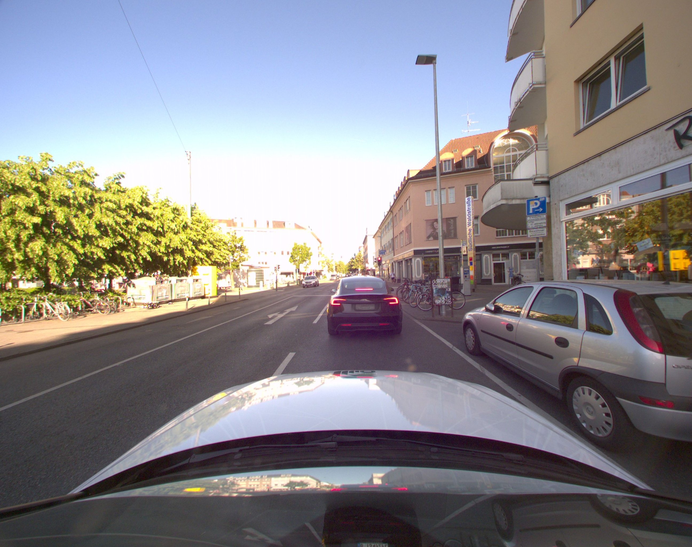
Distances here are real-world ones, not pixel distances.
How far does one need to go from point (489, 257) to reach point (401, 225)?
11.9 metres

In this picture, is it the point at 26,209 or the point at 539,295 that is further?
the point at 26,209

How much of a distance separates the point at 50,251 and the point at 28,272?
1.15 metres

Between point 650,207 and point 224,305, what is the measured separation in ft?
69.8

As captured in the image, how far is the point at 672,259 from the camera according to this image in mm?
5438

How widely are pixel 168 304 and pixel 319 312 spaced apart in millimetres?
10986

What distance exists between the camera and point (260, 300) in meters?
17.9

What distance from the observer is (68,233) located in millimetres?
11263

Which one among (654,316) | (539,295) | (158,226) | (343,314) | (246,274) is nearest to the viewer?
(654,316)

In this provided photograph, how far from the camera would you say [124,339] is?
23.2 ft

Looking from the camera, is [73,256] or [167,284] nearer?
[73,256]

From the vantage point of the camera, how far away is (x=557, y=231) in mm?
8338

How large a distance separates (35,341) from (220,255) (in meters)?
15.7

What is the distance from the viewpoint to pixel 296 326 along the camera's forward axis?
302 inches

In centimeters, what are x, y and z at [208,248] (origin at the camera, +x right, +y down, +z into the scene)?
(-1095, -179, 1997)

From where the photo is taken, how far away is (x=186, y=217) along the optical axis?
58.8 ft

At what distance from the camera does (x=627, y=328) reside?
6.95 feet

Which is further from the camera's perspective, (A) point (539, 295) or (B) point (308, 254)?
(B) point (308, 254)

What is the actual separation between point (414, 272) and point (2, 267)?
26501 mm

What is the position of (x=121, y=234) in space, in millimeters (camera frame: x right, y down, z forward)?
(-12064, -1933, 13634)

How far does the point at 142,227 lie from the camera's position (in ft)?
48.8

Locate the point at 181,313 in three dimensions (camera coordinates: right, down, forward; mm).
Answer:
(-7806, 1907, 11954)

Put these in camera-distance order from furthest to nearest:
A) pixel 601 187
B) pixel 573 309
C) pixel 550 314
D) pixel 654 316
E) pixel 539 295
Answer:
pixel 601 187
pixel 539 295
pixel 550 314
pixel 573 309
pixel 654 316
